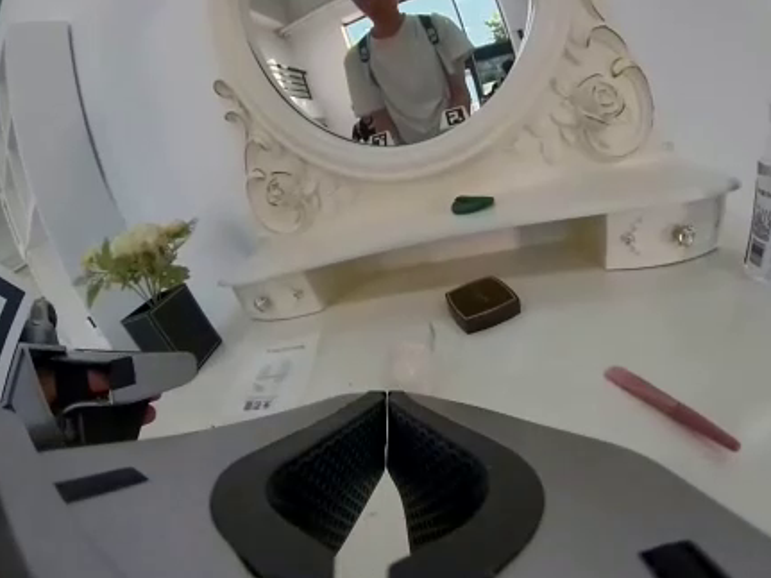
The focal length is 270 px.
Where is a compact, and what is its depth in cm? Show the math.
Position in the image: (483, 303)
Edge pixels: (452, 316), (512, 291)
Apparent size = sqrt((512 - 452)^2 + (316 - 291)^2) = 65 px
Physical size ≈ 6.9 cm
Depth = focal length * physical size / apparent size = 270 * 6.9 / 65 = 28.7 cm
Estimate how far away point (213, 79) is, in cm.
38.7
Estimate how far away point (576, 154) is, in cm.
31.7
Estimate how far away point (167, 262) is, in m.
0.398
